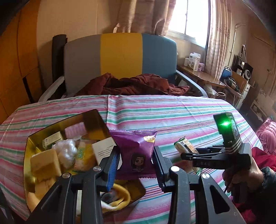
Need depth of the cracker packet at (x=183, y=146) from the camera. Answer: 10.0 inches
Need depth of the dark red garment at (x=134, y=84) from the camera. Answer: 23.0 inches
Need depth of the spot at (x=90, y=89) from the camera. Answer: 21.5 inches
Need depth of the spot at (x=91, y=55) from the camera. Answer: 29.8 inches
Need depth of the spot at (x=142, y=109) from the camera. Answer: 16.6 inches
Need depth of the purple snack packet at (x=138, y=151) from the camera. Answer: 4.1 inches
